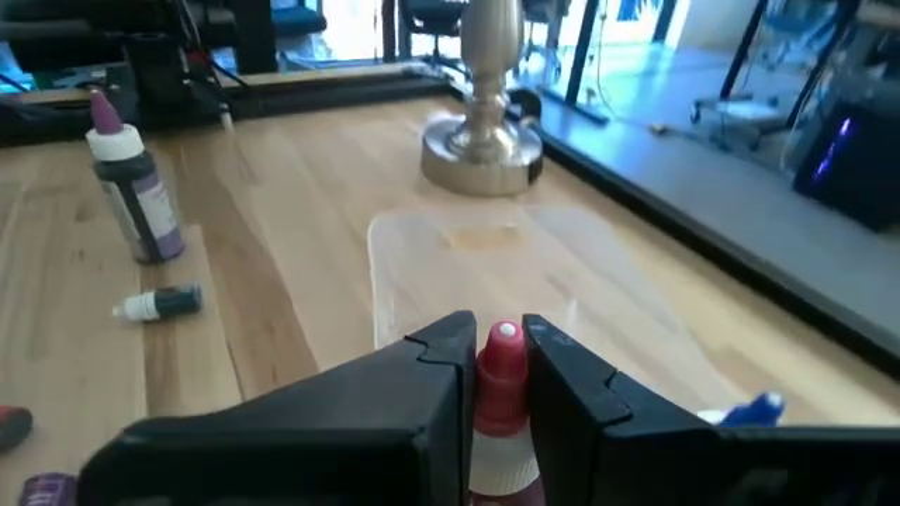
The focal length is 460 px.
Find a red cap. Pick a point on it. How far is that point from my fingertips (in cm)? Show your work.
Where the fingertips would meet: at (504, 333), depth ≈ 10.9 cm
Red cap: at (501, 377), depth ≈ 8.9 cm
Ahead = object depth − fingertip depth = 8.9 − 10.9 = -2.0 cm
Right of the fingertips ≈ -0.3 cm
Down from the fingertips ≈ 0.5 cm
Total distance = √(ahead² + right² + down²) = √((-2.0)² + (-0.3)² + 0.5²) = 2.1 cm
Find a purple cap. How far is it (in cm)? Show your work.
Pixel: (107, 124)
Edges: (91, 92), (112, 133)
Size in pixels = √((112 − 91)² + (133 − 92)²) = 46 px
Physical size ≈ 2.6 cm
Distance from the camera = focal length × physical size / size in pixels = 460 × 2.6 / 46 = 26.0 cm
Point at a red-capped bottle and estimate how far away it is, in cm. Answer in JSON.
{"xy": [504, 477], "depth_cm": 9.4}
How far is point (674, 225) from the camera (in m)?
0.406
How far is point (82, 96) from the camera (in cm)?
57.3
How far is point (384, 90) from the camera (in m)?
0.634
